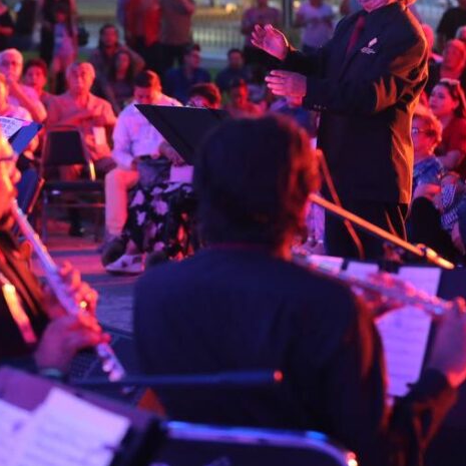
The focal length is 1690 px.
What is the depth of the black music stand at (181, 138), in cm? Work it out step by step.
Edges: (141, 114), (228, 115)
True size ≈ 34.3 cm
Apparent size = √((228 − 141)² + (115 − 114)²) = 87 px
Distance = focal length × true size / apparent size = 1690 × 34.3 / 87 = 666.3 cm
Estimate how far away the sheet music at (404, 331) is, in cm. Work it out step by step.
Edges: (412, 266), (392, 397)
True size ≈ 29.1 cm
Apparent size = √((412 − 392)² + (397 − 266)²) = 133 px
Distance = focal length × true size / apparent size = 1690 × 29.1 / 133 = 369.8 cm
